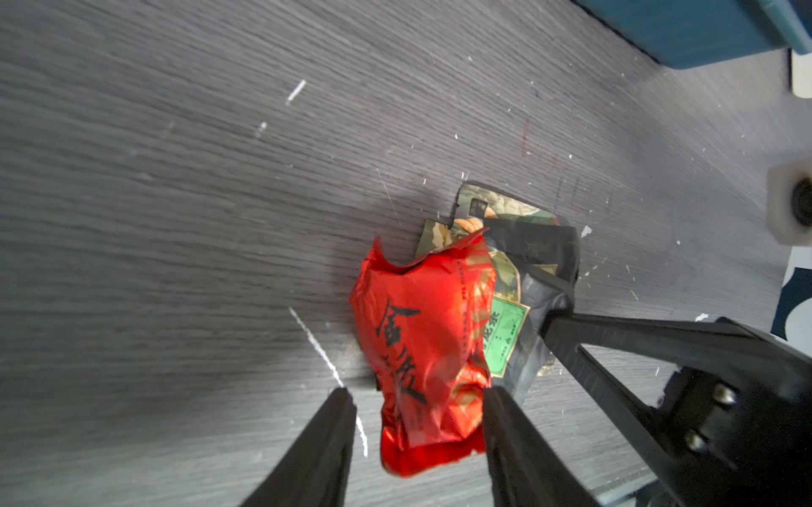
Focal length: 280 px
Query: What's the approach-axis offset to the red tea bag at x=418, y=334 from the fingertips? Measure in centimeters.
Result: 1 centimeter
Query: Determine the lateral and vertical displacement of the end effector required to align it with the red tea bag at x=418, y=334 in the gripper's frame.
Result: right by 0.1 inches / up by 0.9 inches
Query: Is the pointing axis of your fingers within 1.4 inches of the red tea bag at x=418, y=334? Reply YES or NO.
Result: YES
